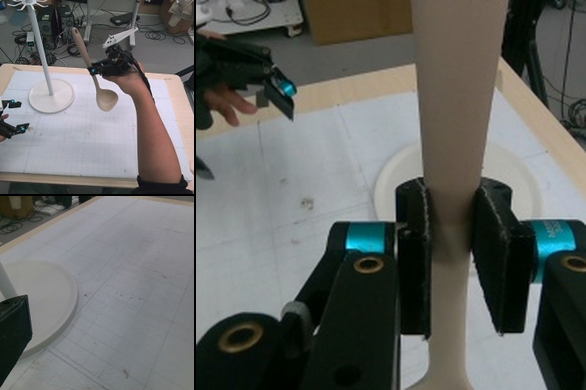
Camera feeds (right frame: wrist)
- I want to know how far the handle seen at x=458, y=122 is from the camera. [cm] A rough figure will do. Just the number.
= 8
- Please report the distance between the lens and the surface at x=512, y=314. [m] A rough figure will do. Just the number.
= 0.08
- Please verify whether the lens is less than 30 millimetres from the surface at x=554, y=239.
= nope
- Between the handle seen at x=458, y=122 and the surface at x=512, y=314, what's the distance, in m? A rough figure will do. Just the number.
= 0.05
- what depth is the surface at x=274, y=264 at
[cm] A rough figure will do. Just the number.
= 40
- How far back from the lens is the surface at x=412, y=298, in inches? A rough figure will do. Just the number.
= 3
